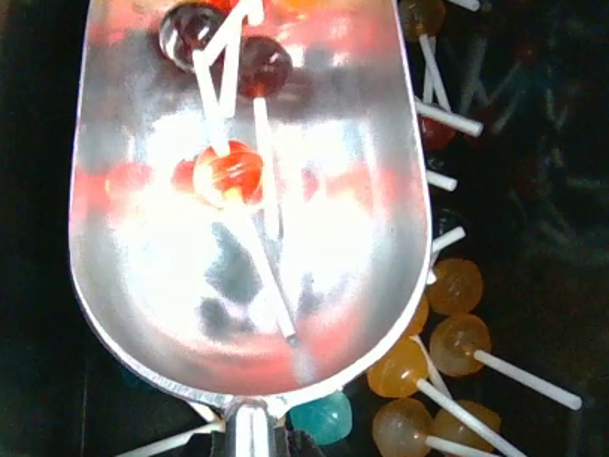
(1) How far is the point at 605,142 from where the picture was taken?
Solution: 109mm
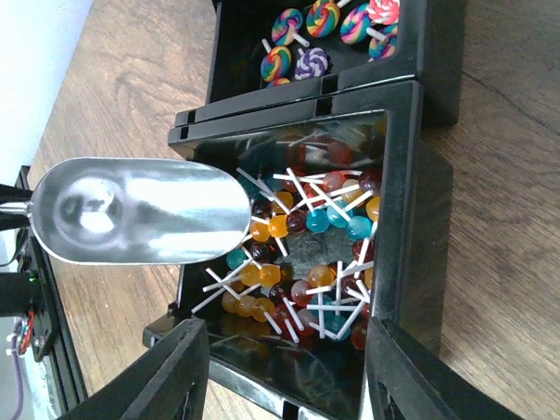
(2) How far is the point at 34,324 from where the picture was taken?
Solution: 508mm
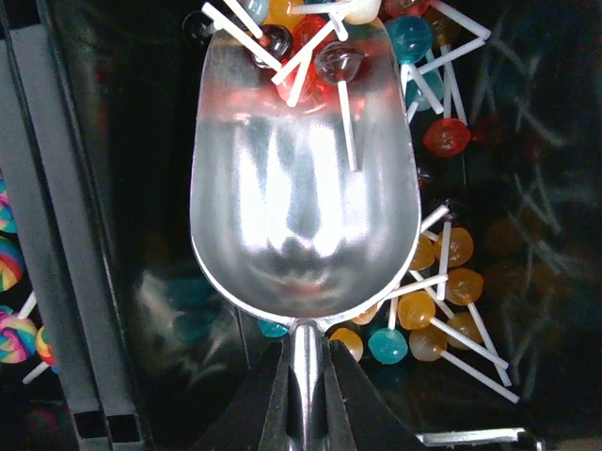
(3) How far is the point at 426,310 from where the picture was taken?
Solution: 138mm
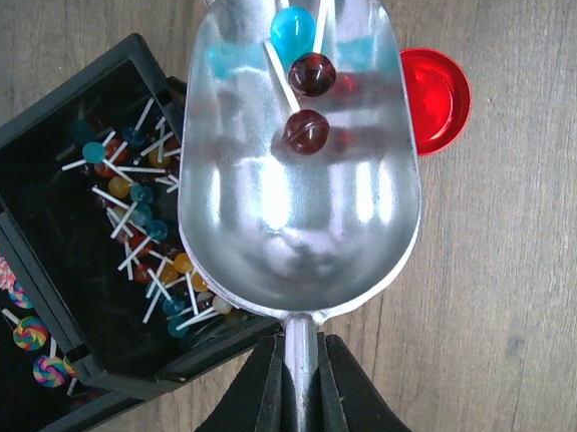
(4) How far is the point at 256,241 from where the picture was taken?
Solution: 103mm
